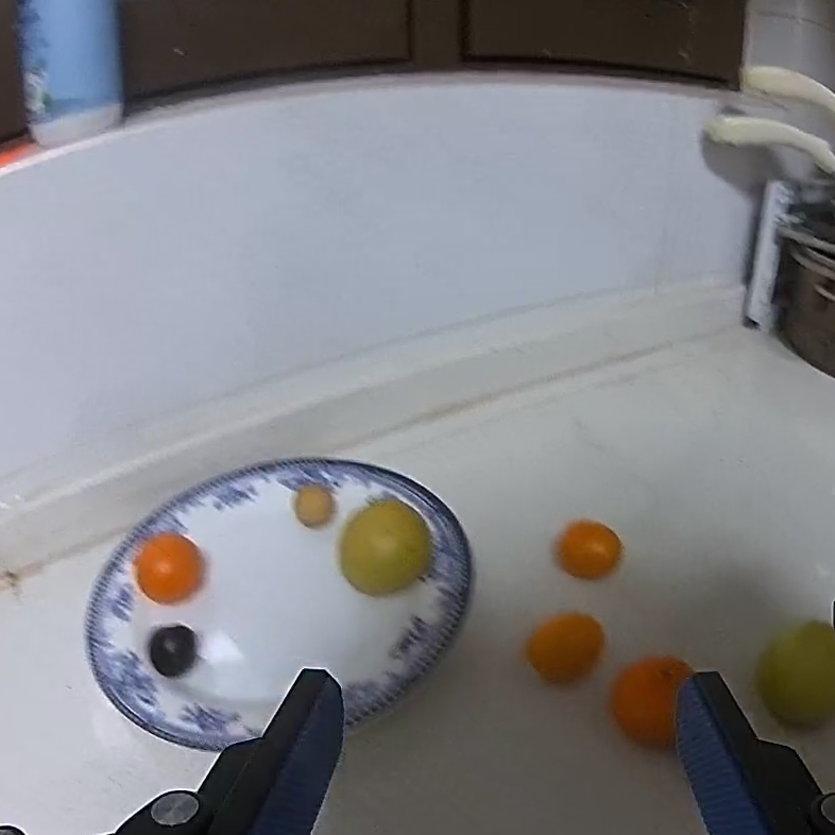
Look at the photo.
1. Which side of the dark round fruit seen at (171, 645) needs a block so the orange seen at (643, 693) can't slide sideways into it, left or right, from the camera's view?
right
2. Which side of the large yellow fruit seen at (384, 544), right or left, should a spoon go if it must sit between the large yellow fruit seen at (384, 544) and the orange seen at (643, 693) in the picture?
right
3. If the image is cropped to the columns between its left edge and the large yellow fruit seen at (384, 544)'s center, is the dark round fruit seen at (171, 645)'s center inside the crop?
yes
